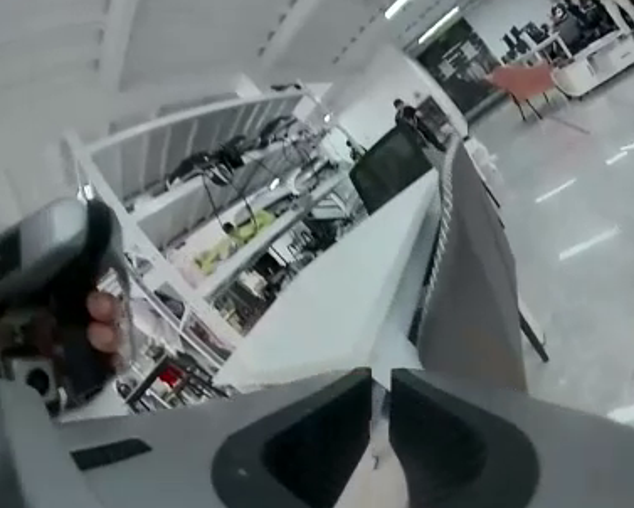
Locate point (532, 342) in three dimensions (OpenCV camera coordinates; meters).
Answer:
(0.696, 0.310, 0.628)

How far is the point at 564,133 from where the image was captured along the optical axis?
1.51 m

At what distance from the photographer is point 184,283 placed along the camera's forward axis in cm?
104.6

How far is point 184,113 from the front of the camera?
137.8cm

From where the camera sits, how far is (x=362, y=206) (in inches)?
87.76

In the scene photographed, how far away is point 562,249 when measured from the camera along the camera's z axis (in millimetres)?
862

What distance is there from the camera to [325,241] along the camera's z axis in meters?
1.68

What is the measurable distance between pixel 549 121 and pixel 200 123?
3489mm

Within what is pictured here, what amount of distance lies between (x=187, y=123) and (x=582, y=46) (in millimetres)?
5769

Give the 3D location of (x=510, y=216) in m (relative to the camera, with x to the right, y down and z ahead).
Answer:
(1.338, -0.266, 1.433)

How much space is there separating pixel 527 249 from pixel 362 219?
143.1 cm

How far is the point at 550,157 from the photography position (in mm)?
1472

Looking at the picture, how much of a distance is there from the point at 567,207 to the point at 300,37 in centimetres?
374.0

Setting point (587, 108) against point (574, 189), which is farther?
point (587, 108)

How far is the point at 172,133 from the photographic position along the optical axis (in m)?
1.43

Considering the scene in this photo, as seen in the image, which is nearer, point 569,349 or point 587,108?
point 569,349

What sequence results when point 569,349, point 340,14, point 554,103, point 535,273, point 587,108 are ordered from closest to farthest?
point 569,349, point 535,273, point 587,108, point 554,103, point 340,14
